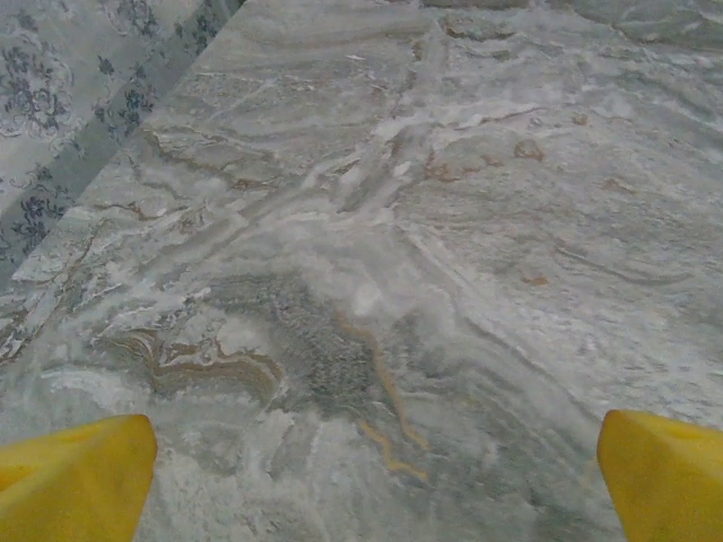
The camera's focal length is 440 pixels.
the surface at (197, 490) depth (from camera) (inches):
5.8
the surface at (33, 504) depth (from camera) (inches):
2.5
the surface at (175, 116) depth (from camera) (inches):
11.1
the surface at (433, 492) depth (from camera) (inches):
5.3
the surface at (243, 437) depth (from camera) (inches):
6.1
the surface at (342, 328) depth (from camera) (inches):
6.9
